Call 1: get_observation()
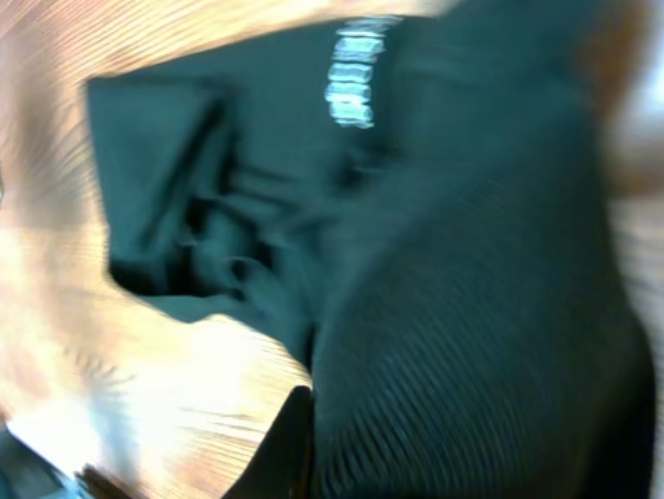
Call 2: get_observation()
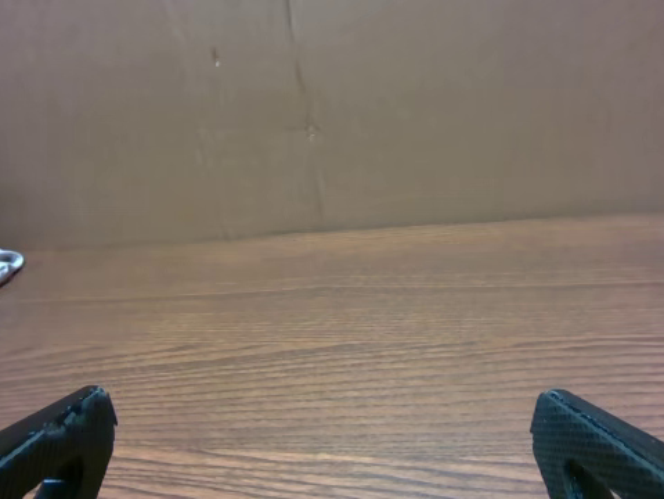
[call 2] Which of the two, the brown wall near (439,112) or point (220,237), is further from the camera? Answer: Looks like point (220,237).
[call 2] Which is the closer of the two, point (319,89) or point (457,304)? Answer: Point (457,304) sits closer.
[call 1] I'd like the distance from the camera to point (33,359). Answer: The depth is 70.5 centimetres.
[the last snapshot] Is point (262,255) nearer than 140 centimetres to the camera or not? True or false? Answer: true
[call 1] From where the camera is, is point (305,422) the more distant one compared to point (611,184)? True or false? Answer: false
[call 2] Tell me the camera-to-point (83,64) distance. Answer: Maybe 57.1 centimetres.
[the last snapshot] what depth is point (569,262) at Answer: Roughly 49.7 centimetres.
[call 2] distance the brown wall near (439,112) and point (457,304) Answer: Close to 25.8 centimetres.
